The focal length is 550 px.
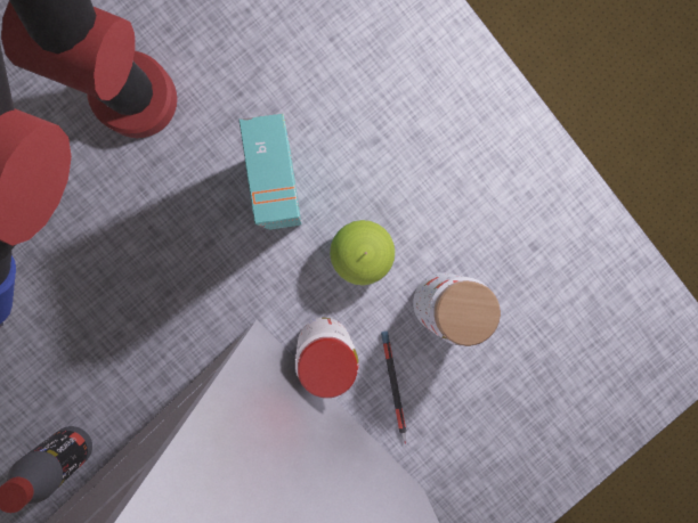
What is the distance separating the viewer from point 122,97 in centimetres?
55.7

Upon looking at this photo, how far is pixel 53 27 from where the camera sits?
414 millimetres

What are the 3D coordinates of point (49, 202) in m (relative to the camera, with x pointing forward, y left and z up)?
(0.329, 0.181, 0.036)

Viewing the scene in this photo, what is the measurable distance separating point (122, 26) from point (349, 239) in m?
0.300

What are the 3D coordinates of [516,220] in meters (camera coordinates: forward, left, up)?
(0.692, -0.212, 0.052)

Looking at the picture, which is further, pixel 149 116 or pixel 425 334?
pixel 425 334

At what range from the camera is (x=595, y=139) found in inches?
61.17

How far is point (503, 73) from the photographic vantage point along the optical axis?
2.246 feet

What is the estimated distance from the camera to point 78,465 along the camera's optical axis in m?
0.623

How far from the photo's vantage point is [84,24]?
430mm

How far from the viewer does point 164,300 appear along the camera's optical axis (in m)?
0.663

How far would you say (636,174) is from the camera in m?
1.566

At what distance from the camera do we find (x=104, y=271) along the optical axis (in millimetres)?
656

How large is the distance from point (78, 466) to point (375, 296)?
399mm

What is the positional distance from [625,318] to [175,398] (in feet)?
1.902

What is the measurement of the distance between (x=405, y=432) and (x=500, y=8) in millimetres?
1294

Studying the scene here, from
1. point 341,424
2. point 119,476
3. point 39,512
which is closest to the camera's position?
point 119,476

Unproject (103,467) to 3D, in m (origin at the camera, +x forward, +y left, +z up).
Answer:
(0.649, 0.294, -0.247)

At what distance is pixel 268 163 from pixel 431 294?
233mm

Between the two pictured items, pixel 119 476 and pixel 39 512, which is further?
pixel 39 512

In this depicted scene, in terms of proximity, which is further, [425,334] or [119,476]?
[425,334]

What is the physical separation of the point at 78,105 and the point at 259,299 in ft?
1.035

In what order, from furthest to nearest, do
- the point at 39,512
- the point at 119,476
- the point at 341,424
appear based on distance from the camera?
the point at 39,512 > the point at 341,424 > the point at 119,476
